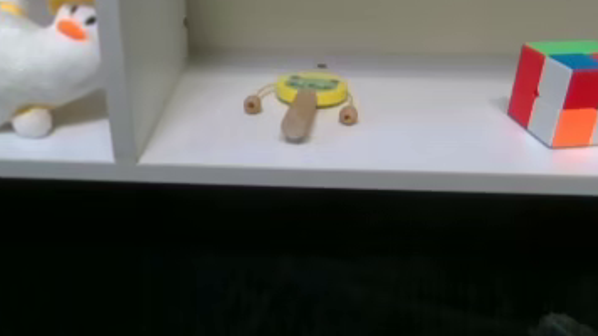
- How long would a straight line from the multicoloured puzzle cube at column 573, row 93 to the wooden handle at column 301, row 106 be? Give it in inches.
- About 6.1 in.
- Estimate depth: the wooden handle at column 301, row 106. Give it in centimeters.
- About 34.8 cm.
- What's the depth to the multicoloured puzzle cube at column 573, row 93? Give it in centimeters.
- About 31.6 cm.
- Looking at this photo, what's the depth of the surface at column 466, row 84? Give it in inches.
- About 16.4 in.
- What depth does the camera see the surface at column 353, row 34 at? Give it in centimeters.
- About 46.4 cm.
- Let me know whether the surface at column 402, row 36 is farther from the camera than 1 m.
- No.
